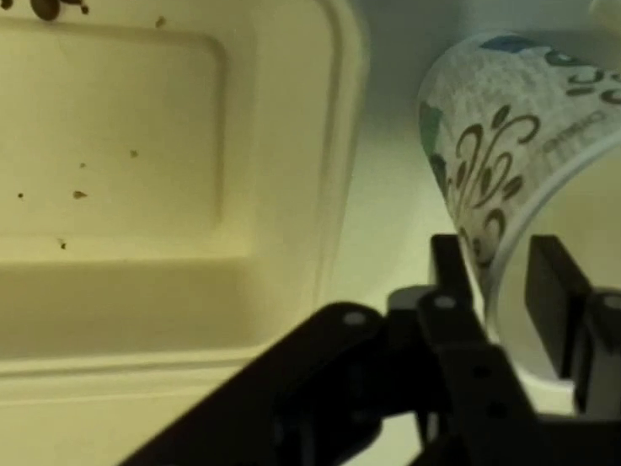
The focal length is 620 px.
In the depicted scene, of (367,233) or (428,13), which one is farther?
(367,233)

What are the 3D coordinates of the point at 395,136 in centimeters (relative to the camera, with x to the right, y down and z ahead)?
(3.4, -3.8, 24.2)

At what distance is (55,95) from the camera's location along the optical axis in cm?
21.6

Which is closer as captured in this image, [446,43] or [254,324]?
[446,43]

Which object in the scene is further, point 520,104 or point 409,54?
point 409,54

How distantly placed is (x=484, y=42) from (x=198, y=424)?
0.569ft

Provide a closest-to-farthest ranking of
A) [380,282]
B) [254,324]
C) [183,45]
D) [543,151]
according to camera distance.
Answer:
[543,151]
[183,45]
[254,324]
[380,282]

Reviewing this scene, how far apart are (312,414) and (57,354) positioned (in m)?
0.16

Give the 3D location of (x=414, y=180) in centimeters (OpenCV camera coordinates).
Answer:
(4.3, -2.2, 25.4)

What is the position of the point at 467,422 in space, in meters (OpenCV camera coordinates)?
(0.022, 0.026, 0.084)

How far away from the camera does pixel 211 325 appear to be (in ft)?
0.82

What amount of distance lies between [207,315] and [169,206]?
4.5 cm

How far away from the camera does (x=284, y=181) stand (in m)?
0.24

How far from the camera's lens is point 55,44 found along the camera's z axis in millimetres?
207

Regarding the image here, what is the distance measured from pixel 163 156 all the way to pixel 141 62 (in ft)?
0.12

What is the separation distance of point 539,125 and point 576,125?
0.036 ft

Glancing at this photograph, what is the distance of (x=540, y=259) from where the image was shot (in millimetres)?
152

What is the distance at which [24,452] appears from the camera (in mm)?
303

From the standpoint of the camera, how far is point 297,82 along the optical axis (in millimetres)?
223

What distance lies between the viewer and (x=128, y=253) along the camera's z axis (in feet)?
0.83

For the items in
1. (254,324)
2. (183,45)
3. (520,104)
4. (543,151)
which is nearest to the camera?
(543,151)

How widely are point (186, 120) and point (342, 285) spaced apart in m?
0.10

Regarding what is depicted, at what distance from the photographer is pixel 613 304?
0.12 m
